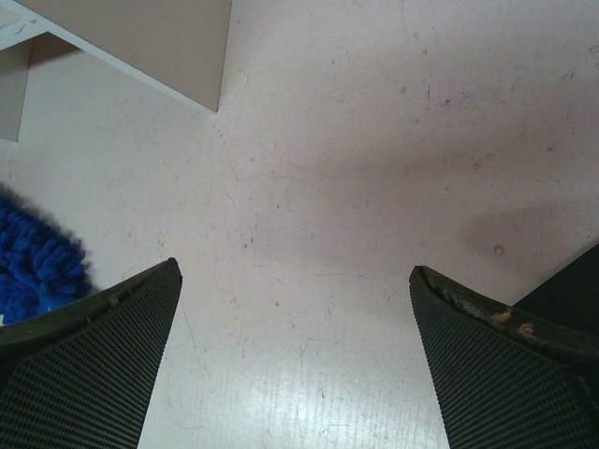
Q: Which object lies further away from the lens, pixel [171, 415] or pixel [594, 330]?
A: pixel [171, 415]
Q: Is pixel [313, 402] farther from the camera than pixel [239, 257], or is it the other way around?
A: pixel [239, 257]
Q: Please verify whether the lens is less than 10 inches from pixel [372, 25]. Answer yes or no.
A: Yes.
Q: Could you estimate how far pixel [515, 383] is from the camera (inches)? Digits only.
A: 3.1
Q: What is the Euclidean distance between pixel [274, 308] and pixel [239, 257] (inches)? Digits only.
A: 1.7
Q: I'd like the distance from the camera to pixel [274, 308]. [inches] Digits only.
A: 9.0
Q: Could you work out the distance between pixel [515, 383] and pixel [594, 330] (inches)? Digits only.
A: 3.9
Q: What is the distance between pixel [171, 415] and pixel [372, 25], measured point to point (inches)? Digits only.
A: 11.4
